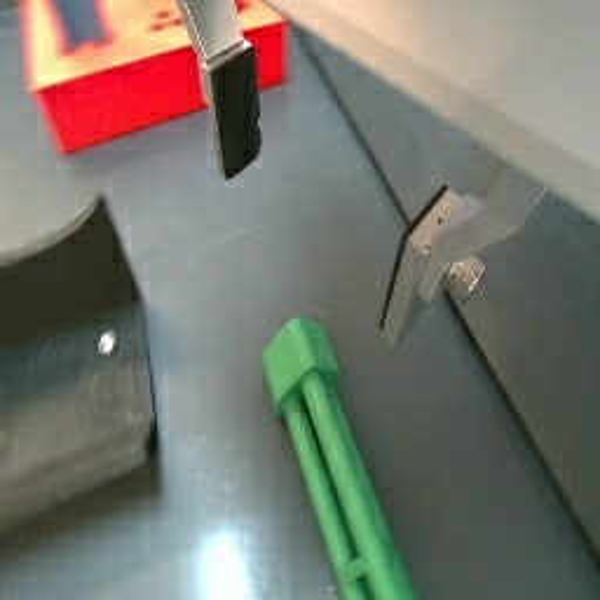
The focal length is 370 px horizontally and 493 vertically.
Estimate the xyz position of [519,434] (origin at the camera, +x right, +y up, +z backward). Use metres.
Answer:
(0.136, -0.061, -0.218)

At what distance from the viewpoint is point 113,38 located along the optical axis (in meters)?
0.33

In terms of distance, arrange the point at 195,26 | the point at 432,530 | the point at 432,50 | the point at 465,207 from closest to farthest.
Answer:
the point at 432,50 < the point at 465,207 < the point at 195,26 < the point at 432,530

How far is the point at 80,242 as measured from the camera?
20.8 cm

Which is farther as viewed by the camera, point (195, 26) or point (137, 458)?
point (137, 458)

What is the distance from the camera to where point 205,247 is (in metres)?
0.28

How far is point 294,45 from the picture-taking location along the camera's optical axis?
43.4cm

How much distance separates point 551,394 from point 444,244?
0.506 ft

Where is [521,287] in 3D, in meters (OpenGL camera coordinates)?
(0.140, 0.006, -0.223)

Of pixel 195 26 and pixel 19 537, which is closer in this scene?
pixel 195 26

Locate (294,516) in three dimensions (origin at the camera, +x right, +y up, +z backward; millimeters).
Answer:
(1, -87, -195)

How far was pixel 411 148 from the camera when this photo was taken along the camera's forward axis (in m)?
0.30

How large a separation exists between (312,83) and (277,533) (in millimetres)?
339

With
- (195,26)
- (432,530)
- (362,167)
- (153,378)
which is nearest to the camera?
(195,26)

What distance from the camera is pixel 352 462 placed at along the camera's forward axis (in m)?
0.18

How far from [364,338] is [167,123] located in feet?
0.83

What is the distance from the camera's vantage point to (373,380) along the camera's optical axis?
233mm

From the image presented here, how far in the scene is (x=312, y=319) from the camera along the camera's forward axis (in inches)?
10.00

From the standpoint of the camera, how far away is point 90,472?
0.17 meters

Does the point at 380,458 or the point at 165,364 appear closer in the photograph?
the point at 380,458

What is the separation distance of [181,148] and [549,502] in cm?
34.1

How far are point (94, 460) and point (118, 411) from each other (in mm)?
38

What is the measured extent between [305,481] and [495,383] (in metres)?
0.13
